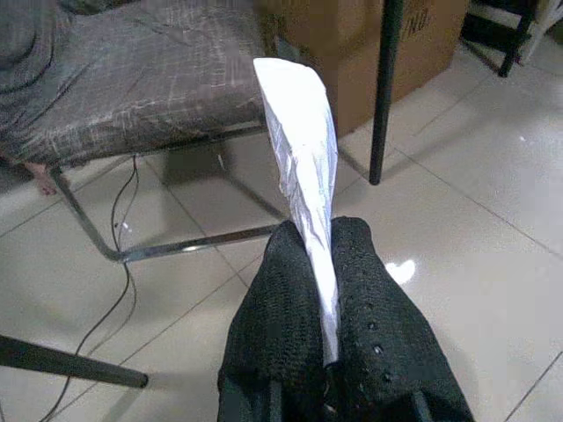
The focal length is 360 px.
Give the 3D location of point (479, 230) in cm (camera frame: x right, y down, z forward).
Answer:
(42.8, 4.1, 78.8)

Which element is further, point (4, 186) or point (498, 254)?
point (4, 186)

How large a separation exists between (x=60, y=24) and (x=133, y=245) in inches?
18.63

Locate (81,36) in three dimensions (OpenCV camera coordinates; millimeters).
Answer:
(-353, -304, 615)

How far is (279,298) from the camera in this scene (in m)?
0.066

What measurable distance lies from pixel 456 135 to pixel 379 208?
0.977 ft

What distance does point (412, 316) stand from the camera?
64mm

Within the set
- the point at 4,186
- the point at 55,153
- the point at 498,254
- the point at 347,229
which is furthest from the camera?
the point at 4,186

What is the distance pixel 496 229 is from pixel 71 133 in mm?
832

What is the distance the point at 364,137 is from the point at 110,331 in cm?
75.4

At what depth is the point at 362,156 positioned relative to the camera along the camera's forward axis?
915 mm

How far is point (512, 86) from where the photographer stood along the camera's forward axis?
97.4 centimetres

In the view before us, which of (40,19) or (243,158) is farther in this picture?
(243,158)

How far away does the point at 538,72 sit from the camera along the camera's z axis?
3.244 ft

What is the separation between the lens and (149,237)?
2.832 feet

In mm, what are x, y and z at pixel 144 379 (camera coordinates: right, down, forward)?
(-271, 322, 687)

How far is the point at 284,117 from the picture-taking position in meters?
0.091

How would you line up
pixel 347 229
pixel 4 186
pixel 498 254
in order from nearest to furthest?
pixel 347 229, pixel 498 254, pixel 4 186

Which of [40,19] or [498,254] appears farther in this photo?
[498,254]

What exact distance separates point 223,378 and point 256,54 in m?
0.559

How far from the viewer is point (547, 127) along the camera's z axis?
2.951ft

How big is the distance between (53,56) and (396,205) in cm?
73.2

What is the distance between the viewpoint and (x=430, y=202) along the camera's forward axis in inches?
32.83
